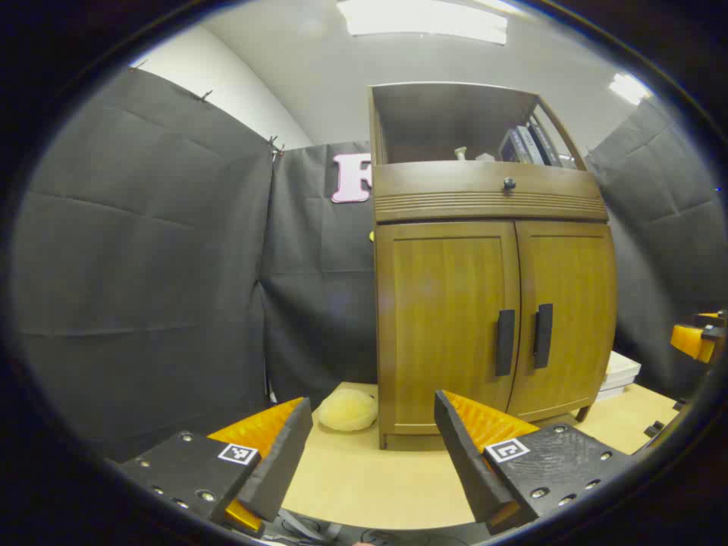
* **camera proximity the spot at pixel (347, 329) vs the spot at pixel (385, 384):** the spot at pixel (385, 384)
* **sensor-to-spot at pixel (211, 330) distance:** 93 cm
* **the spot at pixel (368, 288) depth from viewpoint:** 109 cm
